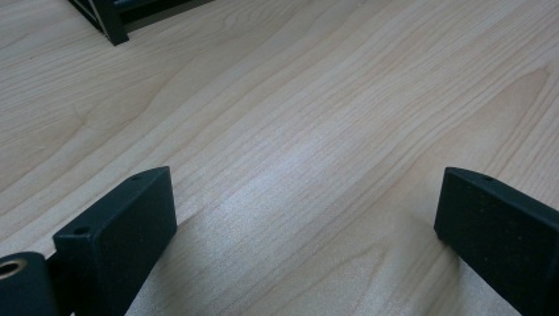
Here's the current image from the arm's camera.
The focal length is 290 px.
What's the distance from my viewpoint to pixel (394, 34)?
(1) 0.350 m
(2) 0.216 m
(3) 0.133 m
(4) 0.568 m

(3)

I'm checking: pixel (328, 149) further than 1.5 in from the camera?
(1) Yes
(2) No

(1)

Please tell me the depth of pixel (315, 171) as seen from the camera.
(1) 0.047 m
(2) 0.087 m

(2)

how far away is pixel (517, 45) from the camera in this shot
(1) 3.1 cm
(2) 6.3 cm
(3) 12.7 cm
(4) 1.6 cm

(3)

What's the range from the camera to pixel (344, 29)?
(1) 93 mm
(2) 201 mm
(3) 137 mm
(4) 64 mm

(3)

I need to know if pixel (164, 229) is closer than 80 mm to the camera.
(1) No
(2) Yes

(2)

